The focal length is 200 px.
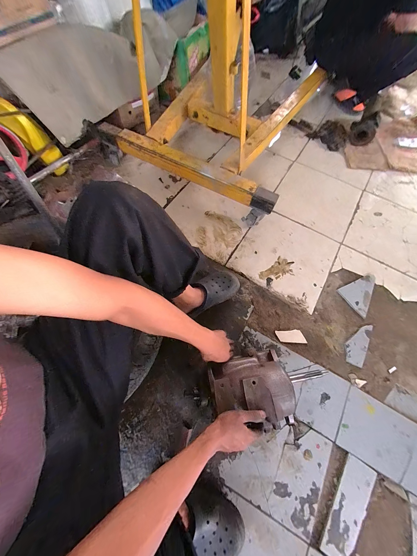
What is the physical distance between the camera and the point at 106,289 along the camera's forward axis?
0.285 meters

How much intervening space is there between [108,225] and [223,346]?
0.377 meters

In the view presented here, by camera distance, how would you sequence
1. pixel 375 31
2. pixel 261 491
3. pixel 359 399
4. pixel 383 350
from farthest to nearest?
pixel 375 31
pixel 383 350
pixel 359 399
pixel 261 491

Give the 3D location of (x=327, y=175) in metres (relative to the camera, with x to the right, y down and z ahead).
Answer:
(0.666, -0.574, 1.107)

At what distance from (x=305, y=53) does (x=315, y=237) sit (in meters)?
1.356

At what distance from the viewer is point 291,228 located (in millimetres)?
939

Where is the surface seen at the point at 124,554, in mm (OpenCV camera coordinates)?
(-104, 343, 246)

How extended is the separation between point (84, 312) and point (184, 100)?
1.285 metres

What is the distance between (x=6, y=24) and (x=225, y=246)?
108.0 cm

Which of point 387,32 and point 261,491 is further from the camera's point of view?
point 387,32

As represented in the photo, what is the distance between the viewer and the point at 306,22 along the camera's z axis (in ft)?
4.966

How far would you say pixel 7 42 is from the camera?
645 mm

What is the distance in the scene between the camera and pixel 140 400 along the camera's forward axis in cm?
63.4

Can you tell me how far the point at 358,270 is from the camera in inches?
33.80

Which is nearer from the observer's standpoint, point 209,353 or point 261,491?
point 209,353

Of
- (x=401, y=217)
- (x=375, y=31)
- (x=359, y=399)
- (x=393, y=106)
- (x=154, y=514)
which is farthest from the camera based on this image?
(x=393, y=106)

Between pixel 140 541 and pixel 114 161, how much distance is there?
4.280 ft

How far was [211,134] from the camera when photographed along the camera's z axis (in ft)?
3.821

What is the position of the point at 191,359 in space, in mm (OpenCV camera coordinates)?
(-58, 282, 686)

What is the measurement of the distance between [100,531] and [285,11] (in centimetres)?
265.7

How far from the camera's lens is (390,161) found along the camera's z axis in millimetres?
1148

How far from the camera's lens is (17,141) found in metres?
0.772
